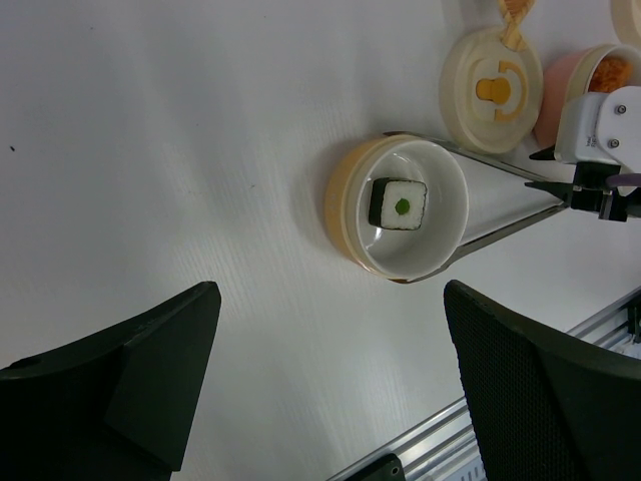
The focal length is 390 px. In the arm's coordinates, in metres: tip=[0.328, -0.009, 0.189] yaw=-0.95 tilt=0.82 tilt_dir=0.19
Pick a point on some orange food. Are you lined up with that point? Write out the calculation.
Orange food: pixel (612, 72)
Going straight down, the gripper lands at: (241, 236)
Gap right in the picture: about 0.365 m
Gap up in the picture: about 0.147 m
Picture right, in the arm's axes = (cos(yaw), sin(yaw)) = (cos(-0.95), sin(-0.95)) = (0.582, -0.813)
Picture up, in the arm's axes = (-sin(yaw), cos(yaw)) = (0.813, 0.582)
Move = gap right * picture right + gap up * picture up = 0.365 * (0.582, -0.813) + 0.147 * (0.813, 0.582) = (0.332, -0.211) m
New position = tip + move = (0.328, -0.009) + (0.332, -0.211) = (0.660, -0.220) m
Distance to move = sqrt(0.332^2 + (-0.211)^2) = 0.393 m
Lined up (within 0.02 m)? 0.393 >= 0.02, so no
